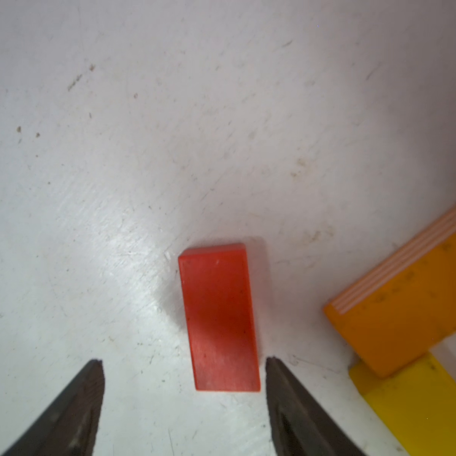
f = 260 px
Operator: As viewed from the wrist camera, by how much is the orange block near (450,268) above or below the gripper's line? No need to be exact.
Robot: 0.03 m up in the tool frame.
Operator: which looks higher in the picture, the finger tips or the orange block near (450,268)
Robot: The orange block near (450,268) is higher in the picture.
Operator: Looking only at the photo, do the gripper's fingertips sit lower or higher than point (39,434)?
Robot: In the photo, the gripper's fingertips appear higher than point (39,434).
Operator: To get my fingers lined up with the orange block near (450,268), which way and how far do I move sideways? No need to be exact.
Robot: My estimate is 0.09 m right.
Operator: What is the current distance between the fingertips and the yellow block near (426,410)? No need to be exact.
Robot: Looks like 0.09 m.
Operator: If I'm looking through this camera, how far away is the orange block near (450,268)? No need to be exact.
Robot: 0.09 m.
